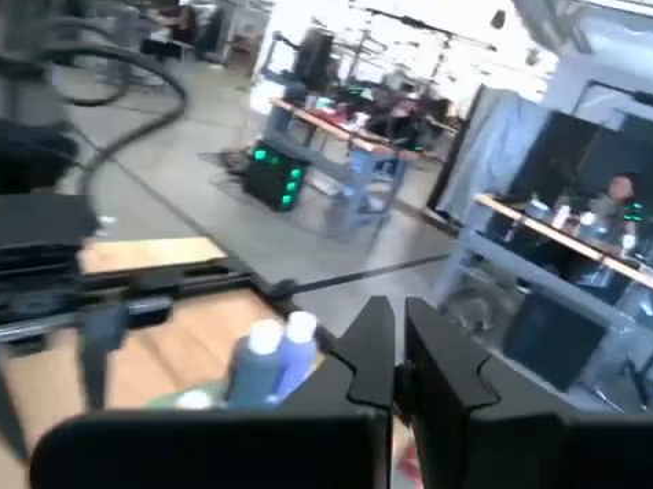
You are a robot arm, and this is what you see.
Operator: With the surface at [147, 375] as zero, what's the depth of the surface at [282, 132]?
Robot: 11.4 feet
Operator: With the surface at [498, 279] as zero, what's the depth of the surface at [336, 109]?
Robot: 1.7 feet
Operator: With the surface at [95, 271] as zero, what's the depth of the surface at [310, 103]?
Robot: 10.3 feet
